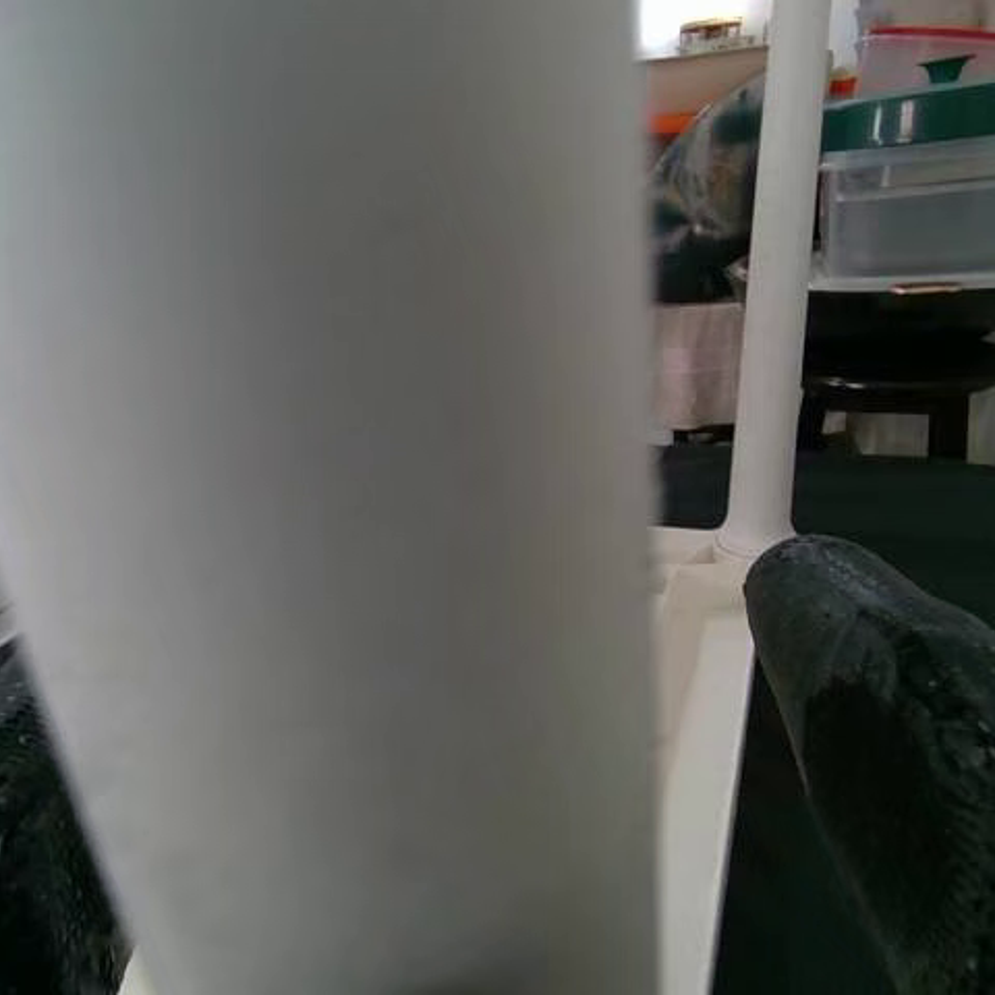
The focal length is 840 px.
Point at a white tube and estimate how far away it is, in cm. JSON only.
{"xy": [757, 523], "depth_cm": 50.6}
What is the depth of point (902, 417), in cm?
89.8
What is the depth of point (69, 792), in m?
0.067
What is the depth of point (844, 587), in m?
0.082
